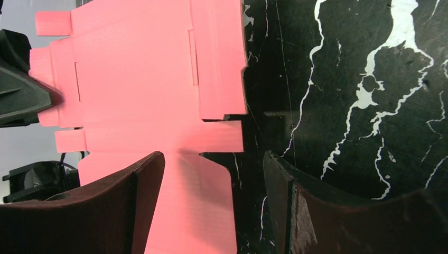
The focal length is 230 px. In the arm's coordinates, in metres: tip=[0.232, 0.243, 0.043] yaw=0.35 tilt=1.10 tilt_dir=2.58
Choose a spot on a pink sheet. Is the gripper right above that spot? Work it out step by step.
Pink sheet: at (143, 69)
Going straight down, the gripper lands at: (246, 150)
Error right in the picture ≈ -0.048 m
Error up in the picture ≈ 0.060 m
Picture right, in the arm's axes = (cos(yaw), sin(yaw)) = (cos(0.35), sin(0.35)) = (0.939, 0.343)
Picture up, in the arm's axes = (-sin(yaw), cos(yaw)) = (-0.343, 0.939)
Move = error right × picture right + error up × picture up = -0.048 × (0.939, 0.343) + 0.060 × (-0.343, 0.939) = (-0.066, 0.040) m
New position = tip + move = (0.232, 0.243) + (-0.066, 0.040) = (0.166, 0.283) m
Distance to move = √((-0.066)² + 0.040²) = 0.077 m
Lined up (within 0.02 m)? 0.077 ≥ 0.02, so no
